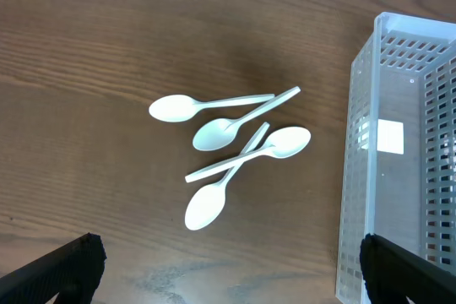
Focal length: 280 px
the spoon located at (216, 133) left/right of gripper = left
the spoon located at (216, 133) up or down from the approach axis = down
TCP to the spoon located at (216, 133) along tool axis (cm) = 26
